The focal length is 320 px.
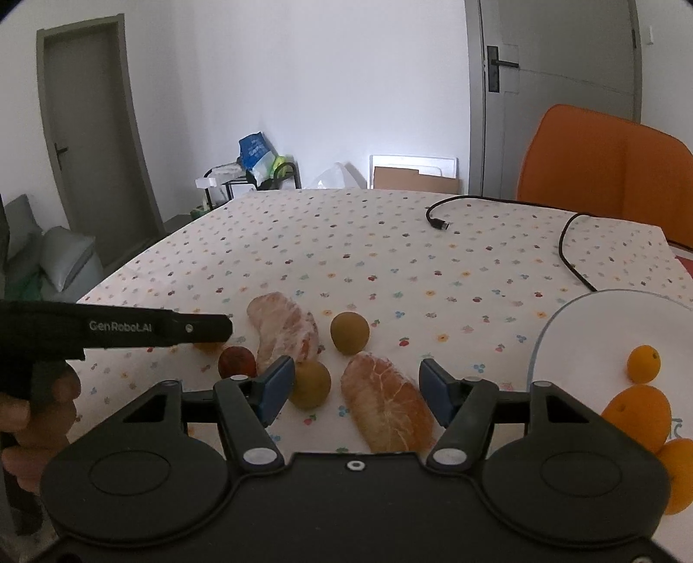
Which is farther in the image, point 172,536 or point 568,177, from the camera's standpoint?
point 568,177

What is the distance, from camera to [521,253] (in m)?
0.289

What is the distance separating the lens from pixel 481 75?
117.6cm

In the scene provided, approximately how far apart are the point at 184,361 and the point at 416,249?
0.229 meters

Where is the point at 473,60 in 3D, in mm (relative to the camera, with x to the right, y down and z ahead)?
(536, -1038, 1149)

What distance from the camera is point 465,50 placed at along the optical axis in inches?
45.15

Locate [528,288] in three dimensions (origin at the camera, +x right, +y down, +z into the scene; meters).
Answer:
(0.143, 0.001, 0.243)

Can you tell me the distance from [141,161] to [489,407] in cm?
281.9

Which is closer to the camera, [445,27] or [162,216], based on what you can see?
[445,27]

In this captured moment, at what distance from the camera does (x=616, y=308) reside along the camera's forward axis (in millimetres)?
165

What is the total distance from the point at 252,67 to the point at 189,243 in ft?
5.781

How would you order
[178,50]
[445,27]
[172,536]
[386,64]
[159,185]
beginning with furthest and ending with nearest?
[159,185] > [178,50] > [386,64] > [445,27] > [172,536]

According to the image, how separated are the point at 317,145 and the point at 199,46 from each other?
1.186 m

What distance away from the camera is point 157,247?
15.25 inches

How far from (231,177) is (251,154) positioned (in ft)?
0.894

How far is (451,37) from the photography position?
1.129 m

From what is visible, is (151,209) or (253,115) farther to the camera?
(151,209)

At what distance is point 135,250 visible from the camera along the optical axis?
7.121 feet

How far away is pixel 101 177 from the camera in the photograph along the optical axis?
1755 millimetres

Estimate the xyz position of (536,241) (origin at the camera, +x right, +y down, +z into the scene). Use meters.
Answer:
(0.192, -0.048, 0.305)

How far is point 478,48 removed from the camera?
1102mm

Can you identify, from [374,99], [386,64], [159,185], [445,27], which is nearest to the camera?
[445,27]

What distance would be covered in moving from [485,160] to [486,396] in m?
1.586
